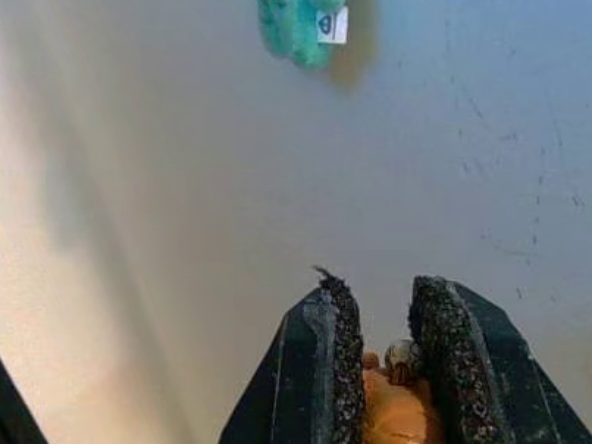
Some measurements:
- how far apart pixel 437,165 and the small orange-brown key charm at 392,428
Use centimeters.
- 22.3 centimeters.
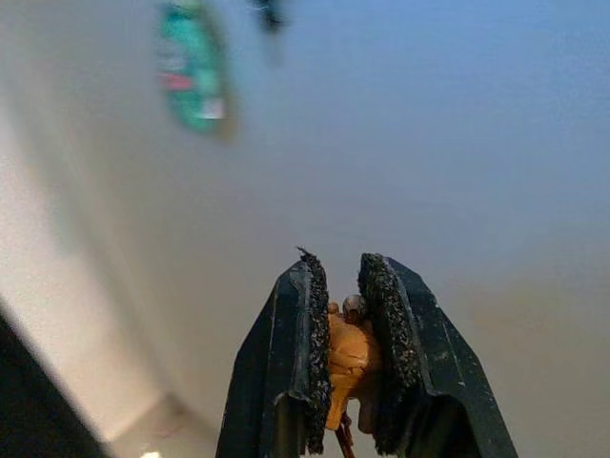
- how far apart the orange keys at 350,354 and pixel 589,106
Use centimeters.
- 15.7 centimeters.
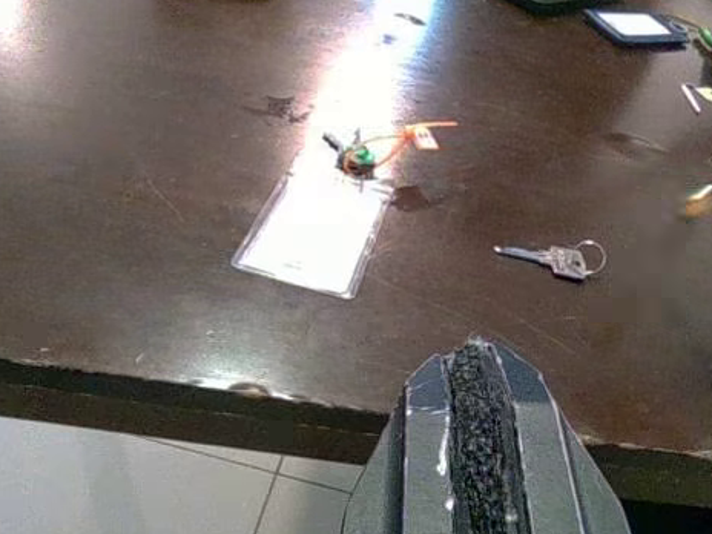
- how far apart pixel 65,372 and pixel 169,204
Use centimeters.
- 11.4 centimeters.
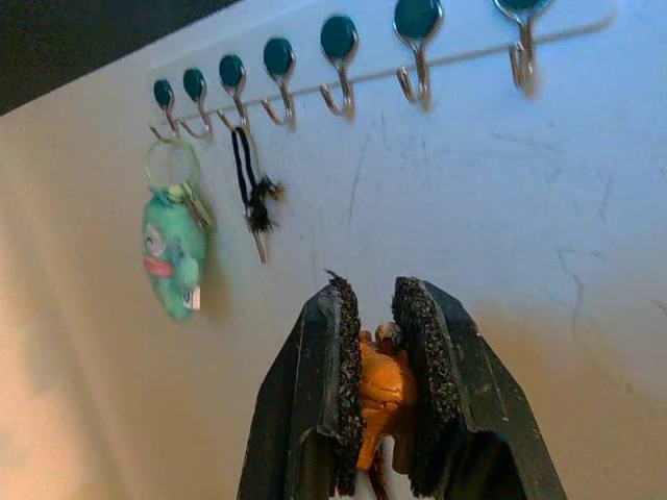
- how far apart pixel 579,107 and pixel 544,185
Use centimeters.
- 2.7 centimeters.
